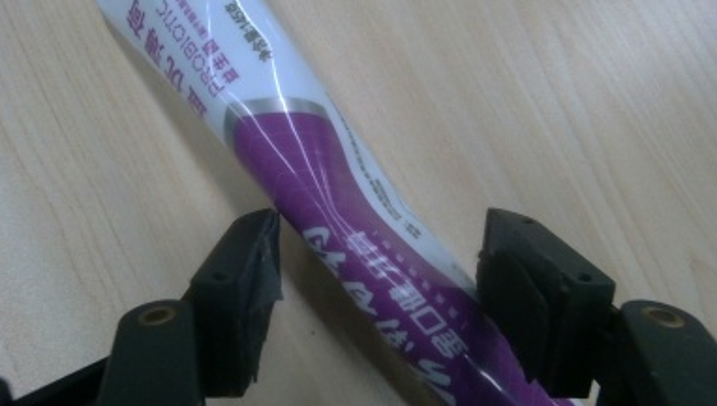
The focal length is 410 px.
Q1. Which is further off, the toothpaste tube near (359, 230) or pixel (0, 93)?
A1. Pixel (0, 93).

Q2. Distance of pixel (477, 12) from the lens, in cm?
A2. 15.4 centimetres.

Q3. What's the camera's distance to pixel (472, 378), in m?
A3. 0.088 metres.

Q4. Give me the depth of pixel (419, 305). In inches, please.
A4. 3.4 inches.

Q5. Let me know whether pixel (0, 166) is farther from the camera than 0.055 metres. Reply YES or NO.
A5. YES.

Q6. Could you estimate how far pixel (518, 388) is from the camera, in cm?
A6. 8.9 centimetres.

